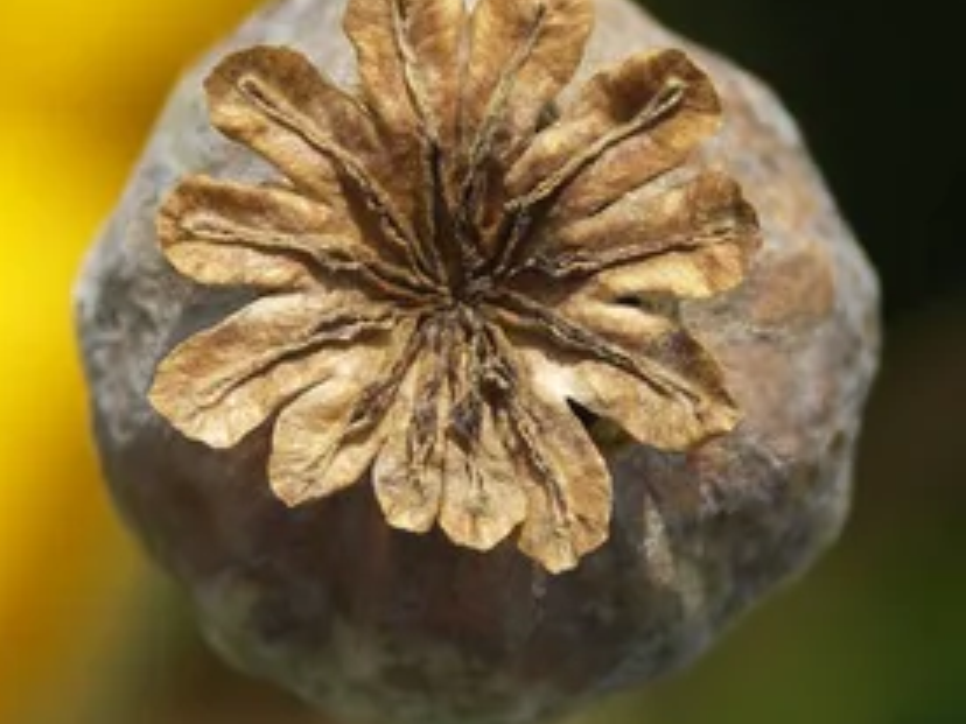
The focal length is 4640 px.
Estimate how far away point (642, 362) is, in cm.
19.9
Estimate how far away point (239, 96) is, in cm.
20.3
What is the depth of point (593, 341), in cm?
19.9
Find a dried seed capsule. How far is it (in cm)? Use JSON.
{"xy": [474, 344], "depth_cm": 20.0}
